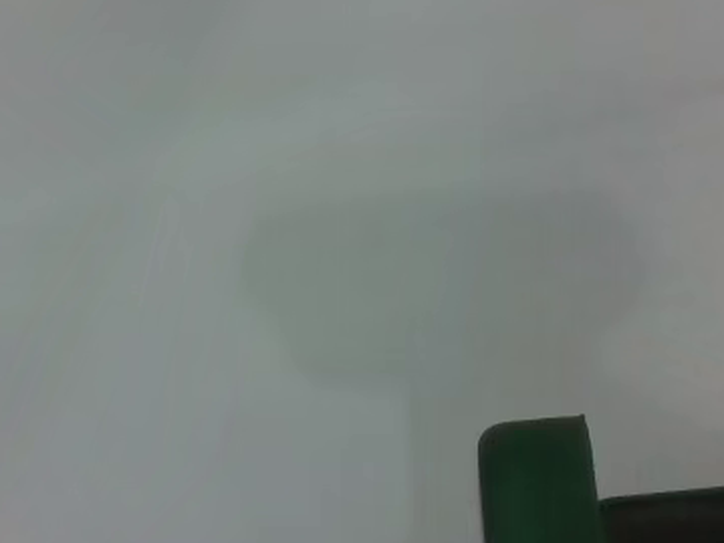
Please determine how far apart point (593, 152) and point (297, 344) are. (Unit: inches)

3.7 inches

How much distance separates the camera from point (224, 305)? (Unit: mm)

353 millimetres

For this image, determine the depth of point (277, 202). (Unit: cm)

36.3 centimetres

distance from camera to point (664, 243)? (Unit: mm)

318 millimetres

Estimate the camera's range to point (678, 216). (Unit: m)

0.320 metres

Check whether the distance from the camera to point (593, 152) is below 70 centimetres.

yes

